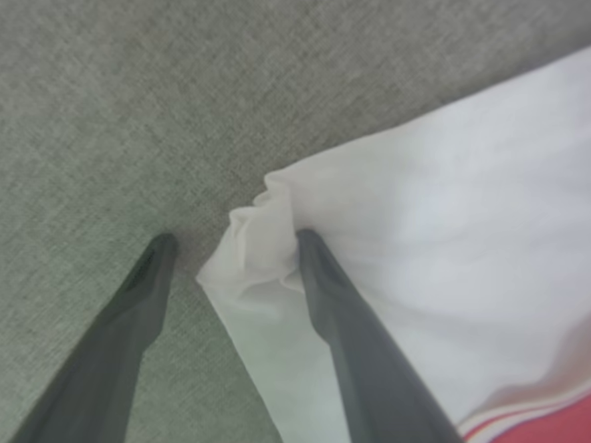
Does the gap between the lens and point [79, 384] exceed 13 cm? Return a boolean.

False

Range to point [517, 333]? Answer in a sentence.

Its depth is about 10.9 cm.

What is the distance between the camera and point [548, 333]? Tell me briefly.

Maybe 11.0 cm.

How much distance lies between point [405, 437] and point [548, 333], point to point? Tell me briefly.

About 7.9 cm.

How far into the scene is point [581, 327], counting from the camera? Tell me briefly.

Roughly 11.1 cm.

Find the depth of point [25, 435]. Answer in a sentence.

It's 4.6 cm away.

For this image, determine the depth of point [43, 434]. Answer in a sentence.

I'd estimate 4.7 cm.

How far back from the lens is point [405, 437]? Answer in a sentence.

It's roughly 5.9 cm from the lens.

